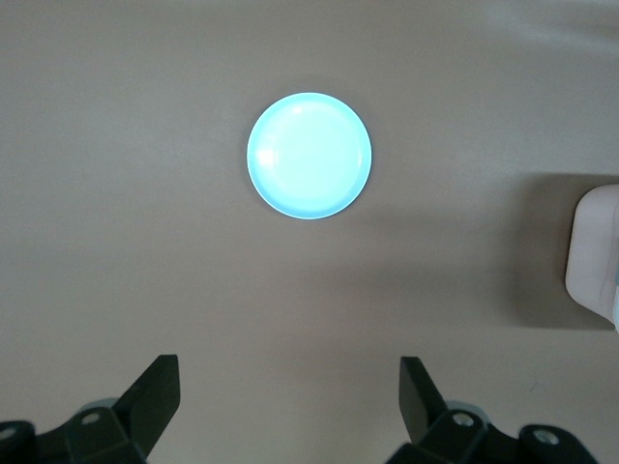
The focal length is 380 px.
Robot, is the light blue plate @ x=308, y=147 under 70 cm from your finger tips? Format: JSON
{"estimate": true}
